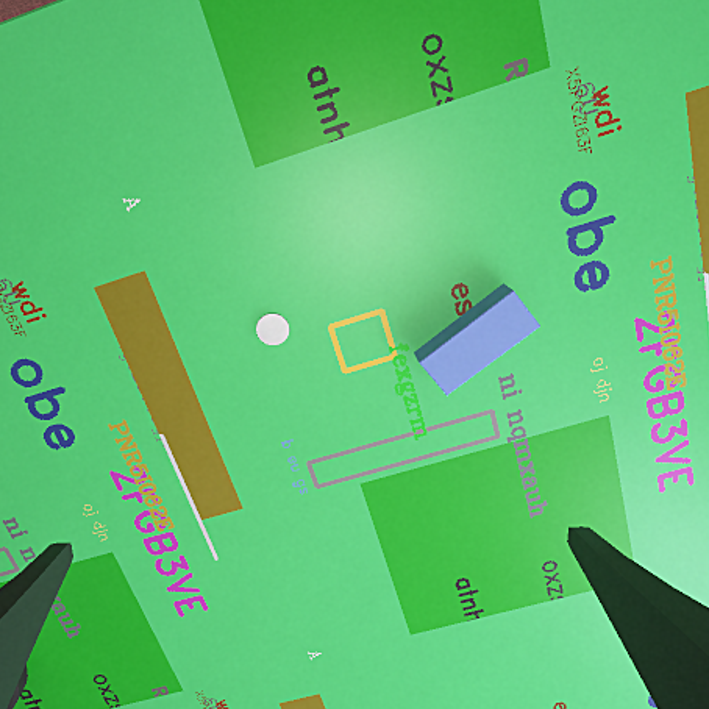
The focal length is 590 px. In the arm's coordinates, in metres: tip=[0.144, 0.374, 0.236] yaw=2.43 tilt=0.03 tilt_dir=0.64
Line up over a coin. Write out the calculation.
Coin: at (272, 328)
Where the gripper would land: (310, 274)
Error right in the picture ~ -0.027 m
Error up in the picture ~ -0.036 m
Picture right, in the arm's axes = (cos(yaw), sin(yaw)) = (cos(2.43), sin(2.43)) = (-0.757, 0.653)
Picture up, in the arm's axes = (-sin(yaw), cos(yaw)) = (-0.653, -0.757)
Move = error right * picture right + error up * picture up = -0.027 * (-0.757, 0.653) + (-0.036) * (-0.653, -0.757) = (0.044, 0.010) m
New position = tip + move = (0.144, 0.374) + (0.044, 0.010) = (0.188, 0.384) m
Distance to move = sqrt(0.044**2 + 0.010**2) = 0.045 m
Lined up already (within 0.02 m)? 0.045 >= 0.02, so no
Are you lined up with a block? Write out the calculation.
Block: at (477, 339)
Where the gripper would land: (310, 274)
Error right in the picture ~ 0.106 m
Error up in the picture ~ -0.042 m
Picture right, in the arm's axes = (cos(yaw), sin(yaw)) = (cos(2.43), sin(2.43)) = (-0.757, 0.653)
Picture up, in the arm's axes = (-sin(yaw), cos(yaw)) = (-0.653, -0.757)
Move = error right * picture right + error up * picture up = 0.106 * (-0.757, 0.653) + (-0.042) * (-0.653, -0.757) = (-0.053, 0.101) m
New position = tip + move = (0.144, 0.374) + (-0.053, 0.101) = (0.091, 0.475) m
Distance to move = sqrt((-0.053)**2 + 0.101**2) = 0.114 m
Lined up (within 0.02 m)? 0.114 >= 0.02, so no
